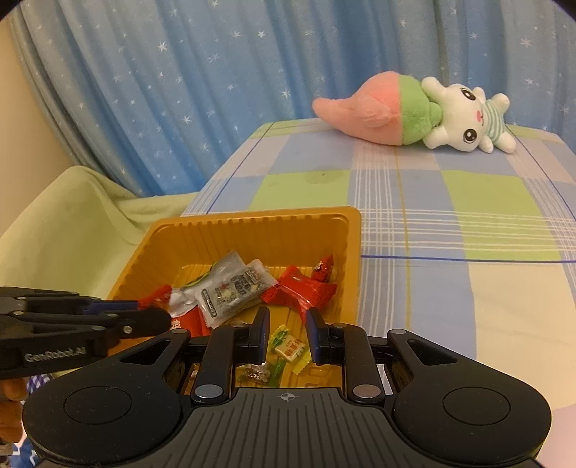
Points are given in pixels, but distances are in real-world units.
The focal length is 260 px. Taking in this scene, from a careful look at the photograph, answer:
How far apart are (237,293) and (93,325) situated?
0.168 m

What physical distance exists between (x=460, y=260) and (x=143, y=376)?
306 mm

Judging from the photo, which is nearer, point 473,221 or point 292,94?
point 473,221

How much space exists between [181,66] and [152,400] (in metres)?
0.854

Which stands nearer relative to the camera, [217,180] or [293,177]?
[293,177]

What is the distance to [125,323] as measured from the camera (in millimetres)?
139

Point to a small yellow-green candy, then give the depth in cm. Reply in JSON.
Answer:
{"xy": [289, 349], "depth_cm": 23.4}

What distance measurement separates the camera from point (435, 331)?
0.716ft

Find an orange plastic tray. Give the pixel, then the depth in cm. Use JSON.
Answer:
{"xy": [260, 215], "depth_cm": 29.1}

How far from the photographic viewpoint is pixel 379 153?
0.434 meters

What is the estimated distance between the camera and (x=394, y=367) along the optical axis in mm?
79

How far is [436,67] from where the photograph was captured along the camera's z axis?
1.416 ft

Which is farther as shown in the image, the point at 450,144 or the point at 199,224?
the point at 450,144

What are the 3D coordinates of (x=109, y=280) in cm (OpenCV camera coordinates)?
(-74.5, 13.0, 94.9)

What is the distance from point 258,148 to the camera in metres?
0.562

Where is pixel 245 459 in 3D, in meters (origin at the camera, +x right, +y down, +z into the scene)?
(-0.008, 0.038, 0.037)

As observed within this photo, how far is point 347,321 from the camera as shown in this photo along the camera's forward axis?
0.605 ft

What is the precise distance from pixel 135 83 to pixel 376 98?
2.805ft

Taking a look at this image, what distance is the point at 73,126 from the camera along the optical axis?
0.825 meters
